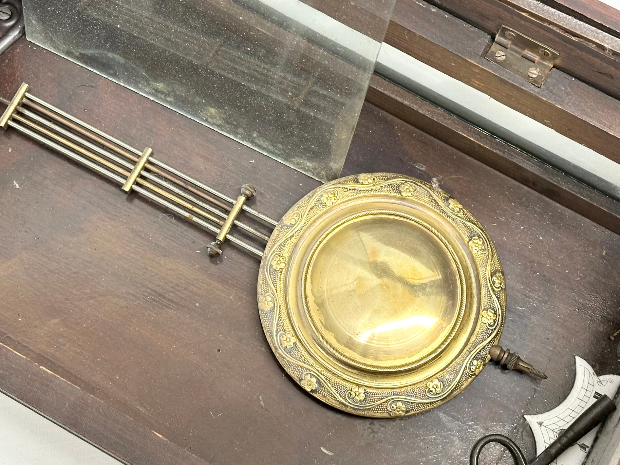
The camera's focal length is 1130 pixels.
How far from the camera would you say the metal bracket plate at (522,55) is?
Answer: about 50.2 cm
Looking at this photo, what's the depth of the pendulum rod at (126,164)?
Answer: about 56.8 cm
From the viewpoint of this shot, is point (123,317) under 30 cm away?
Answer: no
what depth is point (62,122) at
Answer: about 57.3 cm
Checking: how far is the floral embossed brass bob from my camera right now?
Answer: about 53.7 cm
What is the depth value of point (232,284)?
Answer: about 55.6 cm
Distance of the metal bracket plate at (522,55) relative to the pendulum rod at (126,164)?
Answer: about 20.1 cm
